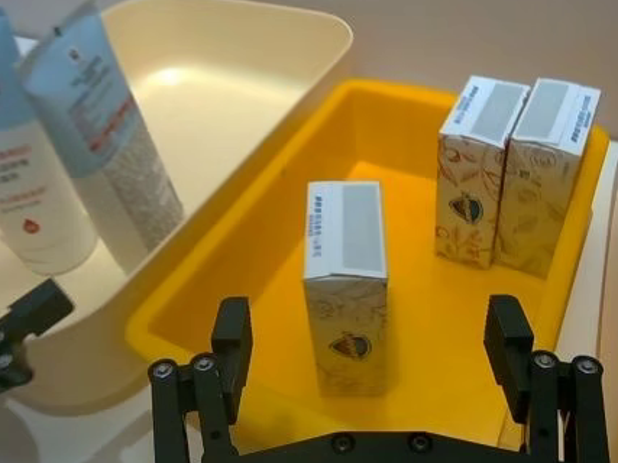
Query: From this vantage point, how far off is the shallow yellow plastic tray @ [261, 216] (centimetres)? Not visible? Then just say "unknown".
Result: I'd estimate 33.1 cm.
